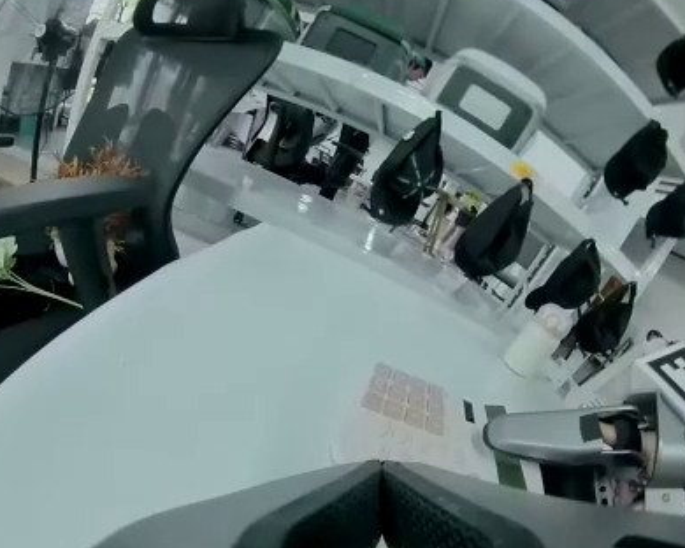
**What is the distance between the point at column 394, row 92 and the point at column 310, row 230, measured point to point in centimetres? Tell me briefly.**
My estimate is 38.4 centimeters.

**what depth is the point at column 599, row 190 at
I need it in centimetres. Tell me briefly.**
The point at column 599, row 190 sits about 95.0 centimeters away.

**Who is nearer to the camera, the point at column 281, row 425 or the point at column 394, row 92? Tell me briefly.**
The point at column 281, row 425.

**i need the depth for the point at column 594, row 445
I need it in centimetres. Tell me briefly.**
Roughly 10.3 centimeters.

**What depth does the camera see the point at column 310, row 230 at in centimetres? Tell me briefly.**
Depth: 70.4 centimeters.

